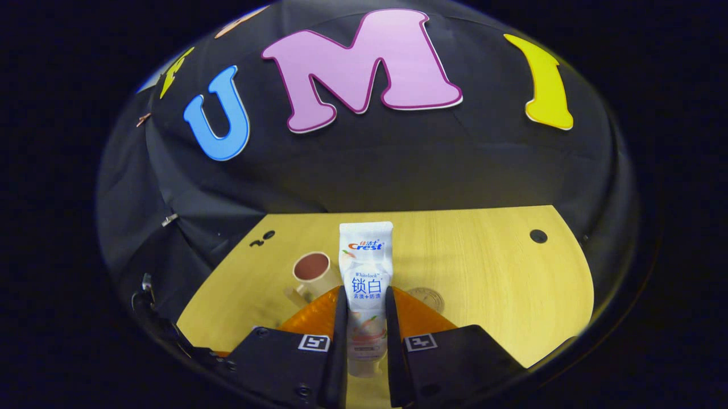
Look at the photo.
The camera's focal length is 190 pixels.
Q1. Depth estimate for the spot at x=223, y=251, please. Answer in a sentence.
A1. The depth of the spot at x=223, y=251 is 716 millimetres.

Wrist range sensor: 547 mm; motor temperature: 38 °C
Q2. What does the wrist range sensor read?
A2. The wrist range sensor reads 547 mm.

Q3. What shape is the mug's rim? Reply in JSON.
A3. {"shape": "round"}

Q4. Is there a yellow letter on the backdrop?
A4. Yes, on the right.

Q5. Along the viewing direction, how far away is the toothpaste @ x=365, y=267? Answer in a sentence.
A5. From where the picture was taken, the toothpaste @ x=365, y=267 is about 132 millimetres away.

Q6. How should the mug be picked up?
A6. By its handle, kept upright.

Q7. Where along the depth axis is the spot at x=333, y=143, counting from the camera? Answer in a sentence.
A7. In camera coordinates, the spot at x=333, y=143 has a depth of 388 millimetres.

